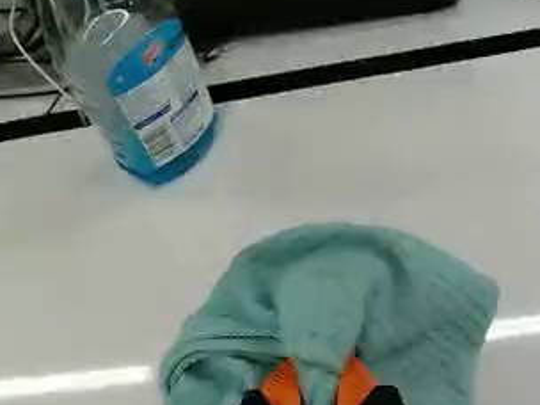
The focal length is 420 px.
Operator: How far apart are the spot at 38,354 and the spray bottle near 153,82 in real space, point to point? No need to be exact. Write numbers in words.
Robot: Twenty-four centimetres
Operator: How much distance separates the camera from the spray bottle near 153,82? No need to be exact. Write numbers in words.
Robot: Thirty-nine centimetres
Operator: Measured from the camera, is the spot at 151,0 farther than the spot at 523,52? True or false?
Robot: False
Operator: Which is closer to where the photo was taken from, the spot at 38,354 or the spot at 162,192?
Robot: The spot at 38,354
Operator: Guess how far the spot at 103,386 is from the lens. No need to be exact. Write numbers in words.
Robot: Thirty-one centimetres
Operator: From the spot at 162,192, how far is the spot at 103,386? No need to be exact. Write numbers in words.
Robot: Twenty centimetres
